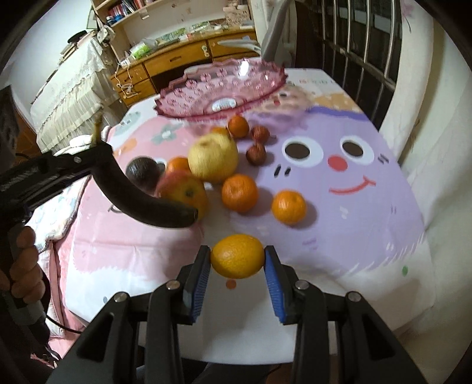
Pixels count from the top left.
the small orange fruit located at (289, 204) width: 4.1 cm
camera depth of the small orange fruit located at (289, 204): 19.0 cm
